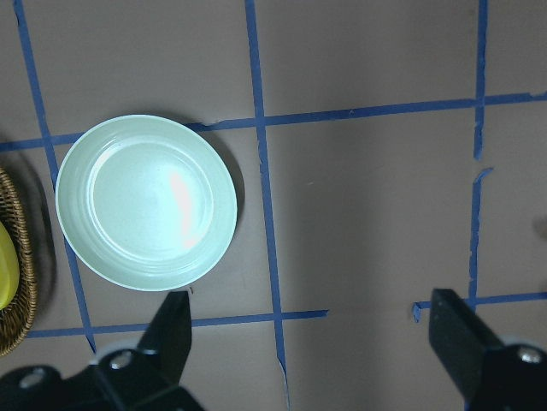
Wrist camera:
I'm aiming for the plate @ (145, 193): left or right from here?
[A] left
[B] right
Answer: [A]
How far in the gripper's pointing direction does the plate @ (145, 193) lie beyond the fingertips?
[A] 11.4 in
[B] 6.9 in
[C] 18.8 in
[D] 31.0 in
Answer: [A]
